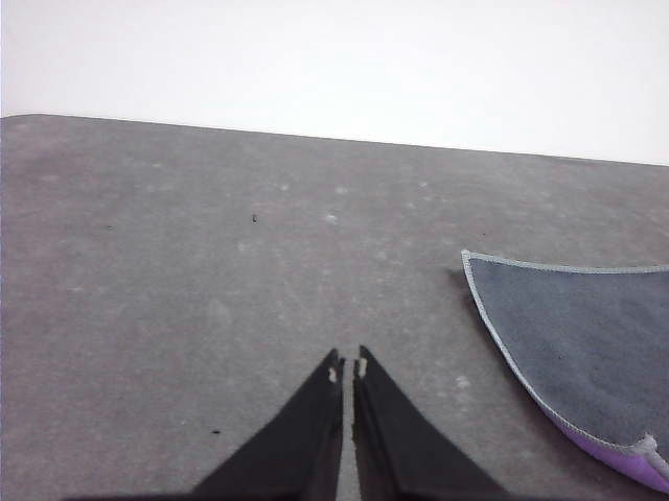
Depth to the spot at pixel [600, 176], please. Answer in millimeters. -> It's about 718 millimeters away.
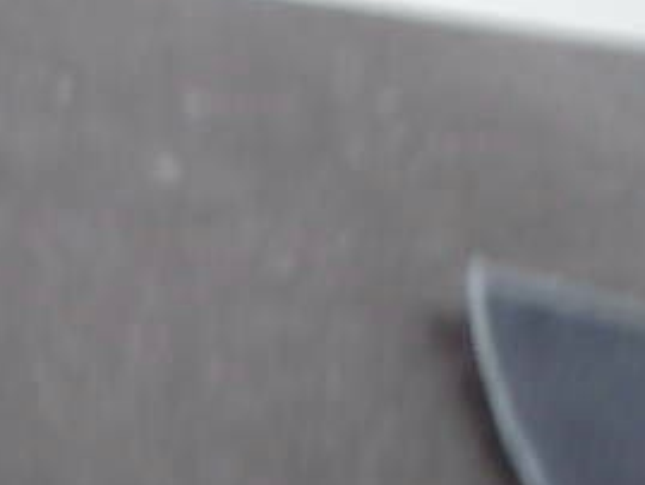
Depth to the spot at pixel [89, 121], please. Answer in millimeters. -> It's about 498 millimeters away.
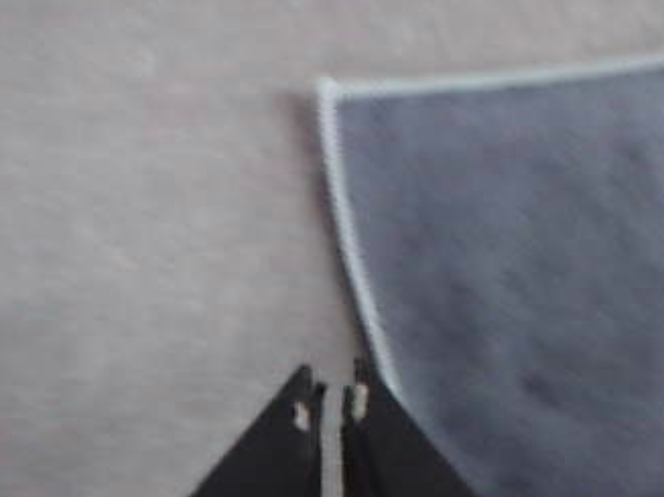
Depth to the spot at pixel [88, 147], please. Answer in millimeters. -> It's about 346 millimeters away.
